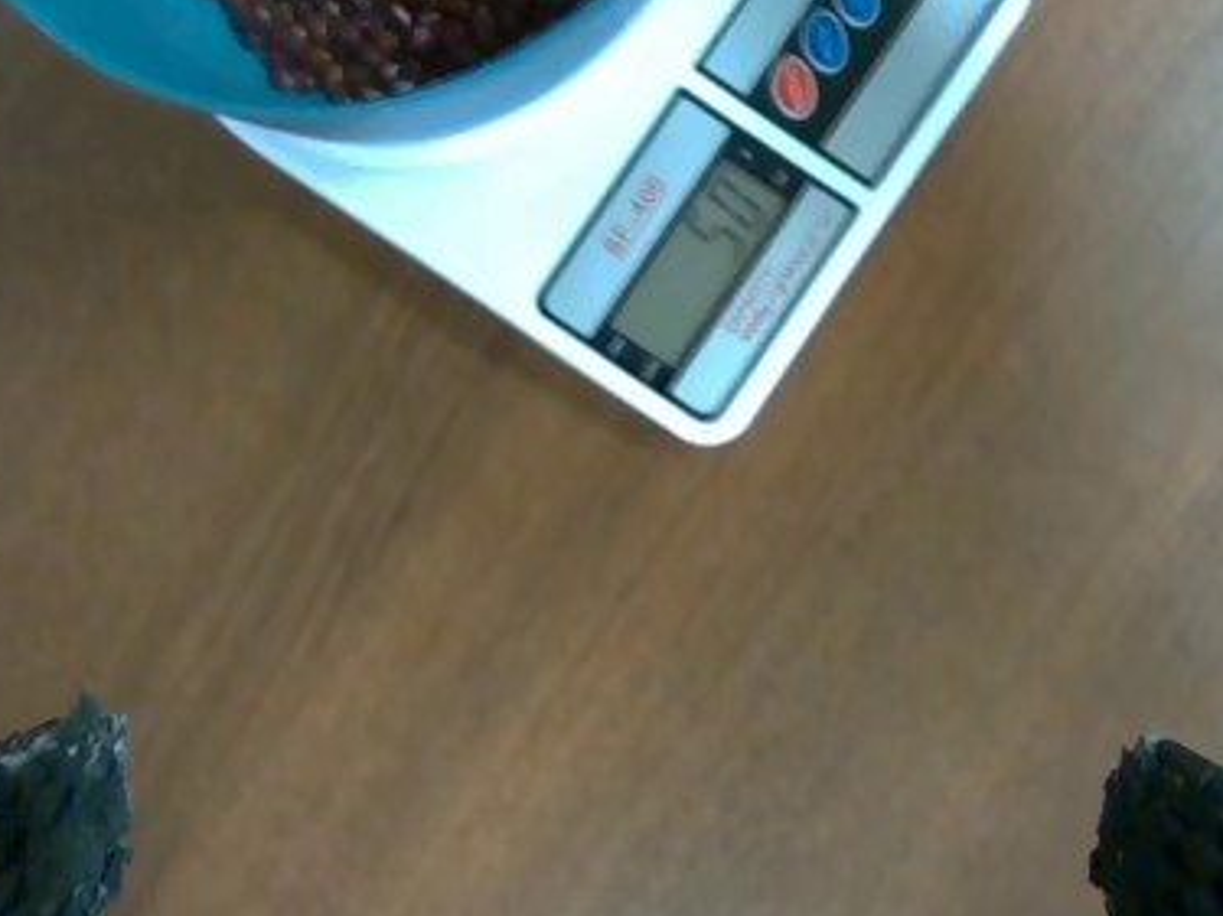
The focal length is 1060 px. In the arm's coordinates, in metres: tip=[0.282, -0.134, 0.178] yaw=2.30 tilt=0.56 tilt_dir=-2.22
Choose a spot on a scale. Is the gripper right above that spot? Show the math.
Scale: pixel (653, 216)
Where the gripper would land: (711, 611)
Gap right in the picture ≈ -0.014 m
Gap up in the picture ≈ 0.101 m
Picture right, in the arm's axes = (cos(yaw), sin(yaw)) = (cos(2.30), sin(2.30)) = (-0.666, 0.746)
Picture up, in the arm's axes = (-sin(yaw), cos(yaw)) = (-0.746, -0.666)
Move = gap right * picture right + gap up * picture up = -0.014 * (-0.666, 0.746) + 0.101 * (-0.746, -0.666) = (-0.066, -0.078) m
Target = tip + move = (0.282, -0.134) + (-0.066, -0.078) = (0.216, -0.212) m
Distance to move = sqrt((-0.066)^2 + (-0.078)^2) = 0.102 m
Lined up (within 0.02 m)? 0.102 >= 0.02, so no
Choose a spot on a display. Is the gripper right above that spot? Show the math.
Display: pixel (728, 223)
Where the gripper would land: (711, 611)
Gap right in the picture ≈ 0.004 m
Gap up in the picture ≈ 0.099 m
Picture right, in the arm's axes = (cos(yaw), sin(yaw)) = (cos(2.30), sin(2.30)) = (-0.666, 0.746)
Picture up, in the arm's axes = (-sin(yaw), cos(yaw)) = (-0.746, -0.666)
Move = gap right * picture right + gap up * picture up = 0.004 * (-0.666, 0.746) + 0.099 * (-0.746, -0.666) = (-0.077, -0.063) m
Target = tip + move = (0.282, -0.134) + (-0.077, -0.063) = (0.205, -0.197) m
Distance to move = sqrt((-0.077)^2 + (-0.063)^2) = 0.099 m
Lined up (within 0.02 m)? 0.099 >= 0.02, so no
